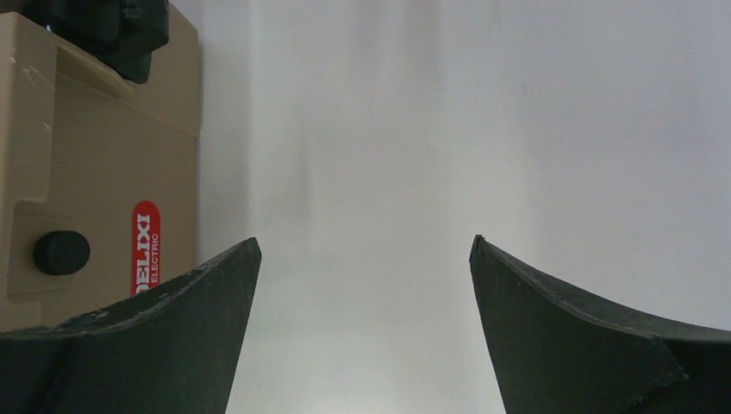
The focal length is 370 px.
The range from the camera to pixel <615, 310> is 82mm.
Measured in 3D, the distance from pixel <570, 57> to pixel <562, 381> is 270mm.
The depth of pixel <128, 254> is 238mm.
Seen from the camera, pixel <570, 57> lies at a depth of 276mm.
